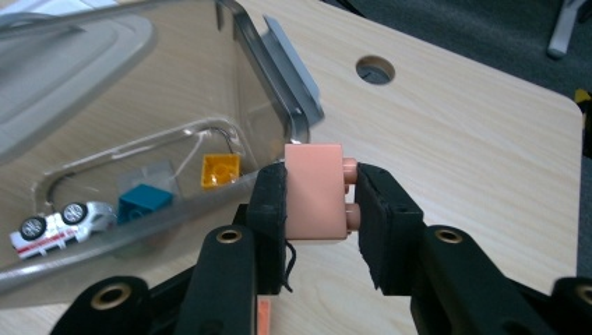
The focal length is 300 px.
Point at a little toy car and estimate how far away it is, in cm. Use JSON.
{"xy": [59, 225], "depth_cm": 22.1}
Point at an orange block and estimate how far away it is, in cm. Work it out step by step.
Position in the image: (219, 170)
Endpoints: (201, 171), (239, 171)
Size in pixels = 239 - 201 = 38 px
Actual size ≈ 3.4 cm
Depth = focal length · actual size / size in pixels = 300 · 3.4 / 38 = 26.8 cm
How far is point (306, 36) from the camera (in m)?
0.392
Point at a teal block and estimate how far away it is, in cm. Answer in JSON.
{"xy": [144, 201], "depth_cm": 24.9}
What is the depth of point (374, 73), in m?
0.389
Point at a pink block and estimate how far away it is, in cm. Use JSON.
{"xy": [316, 191], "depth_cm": 10.3}
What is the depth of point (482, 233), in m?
0.288
